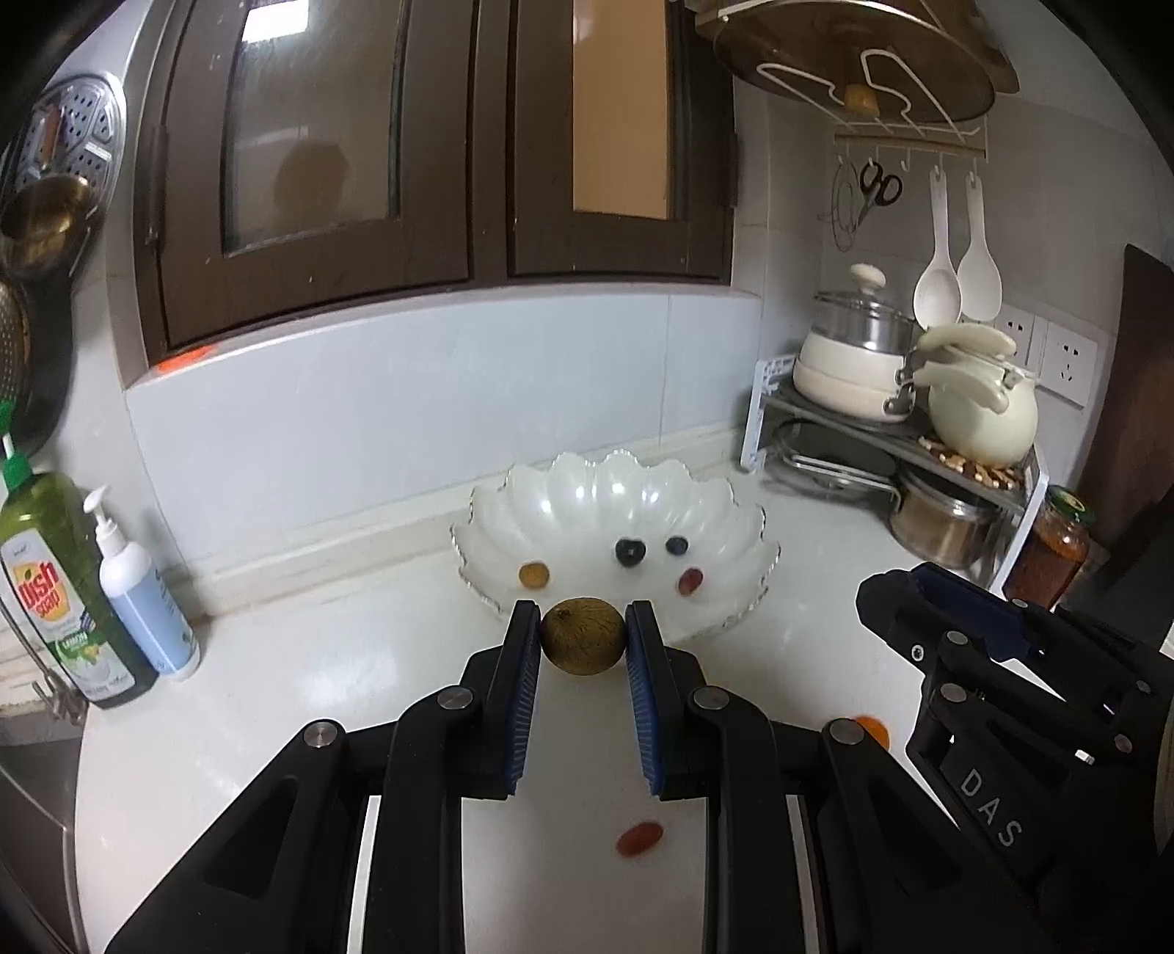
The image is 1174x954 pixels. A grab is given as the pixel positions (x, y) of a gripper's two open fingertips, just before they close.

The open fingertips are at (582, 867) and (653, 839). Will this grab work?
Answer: No

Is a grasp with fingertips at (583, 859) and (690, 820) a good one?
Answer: Yes

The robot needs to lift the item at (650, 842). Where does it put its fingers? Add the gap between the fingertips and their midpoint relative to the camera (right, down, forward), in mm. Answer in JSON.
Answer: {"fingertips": [[623, 816], [654, 864]], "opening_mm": 39, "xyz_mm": [34, 205, 213]}

